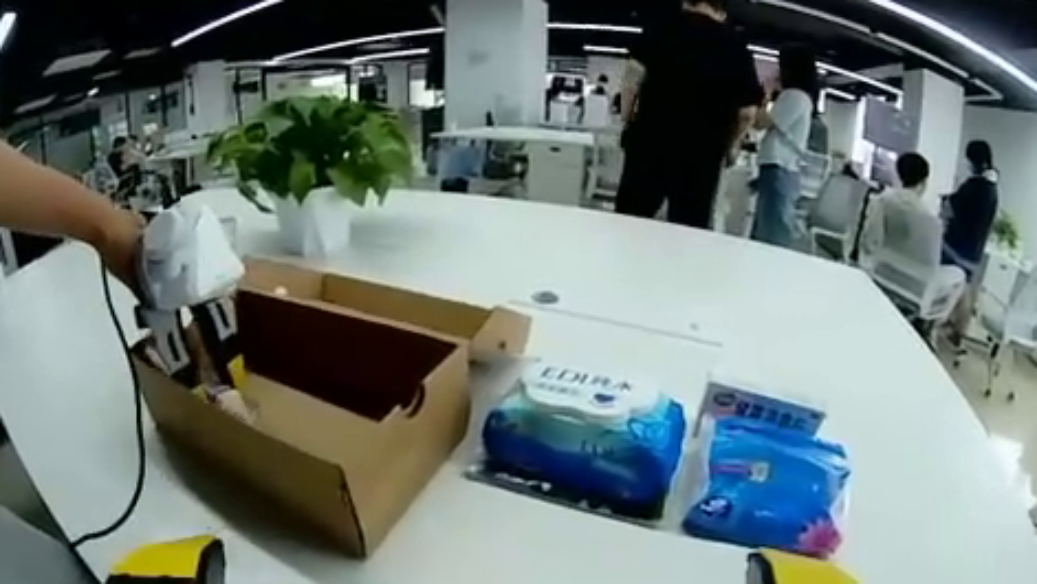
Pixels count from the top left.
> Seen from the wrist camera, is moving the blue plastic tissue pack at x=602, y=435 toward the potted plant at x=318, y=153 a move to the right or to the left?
Left
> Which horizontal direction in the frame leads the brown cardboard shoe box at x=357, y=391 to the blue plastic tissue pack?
Right
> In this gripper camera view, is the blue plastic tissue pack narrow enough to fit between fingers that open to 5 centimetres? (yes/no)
No
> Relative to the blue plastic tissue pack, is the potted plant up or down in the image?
Up
